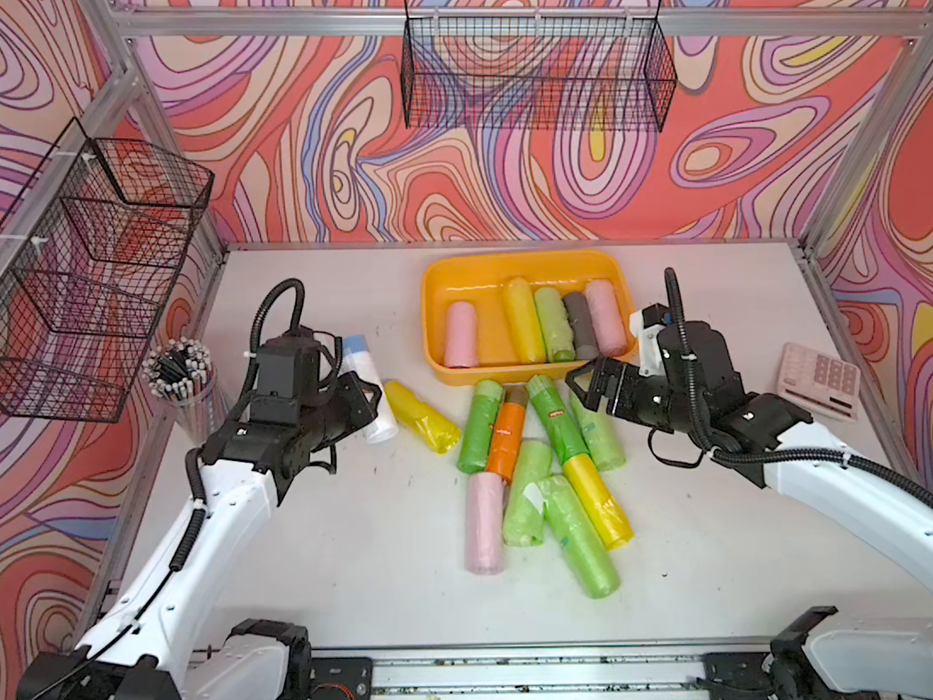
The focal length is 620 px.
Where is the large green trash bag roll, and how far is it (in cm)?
(588, 559), 81.4 cm
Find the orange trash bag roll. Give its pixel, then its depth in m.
(502, 459), 0.919 m
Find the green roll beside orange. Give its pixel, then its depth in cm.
(482, 419), 94.8 cm
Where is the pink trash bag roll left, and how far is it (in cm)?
(486, 492), 86.8 cm
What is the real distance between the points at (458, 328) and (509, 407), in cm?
17.4
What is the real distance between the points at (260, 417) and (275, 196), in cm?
64.6
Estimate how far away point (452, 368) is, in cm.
97.9
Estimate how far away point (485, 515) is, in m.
0.85
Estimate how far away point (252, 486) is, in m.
0.53
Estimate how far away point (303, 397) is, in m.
0.65
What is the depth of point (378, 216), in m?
1.21
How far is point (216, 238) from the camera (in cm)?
121.6
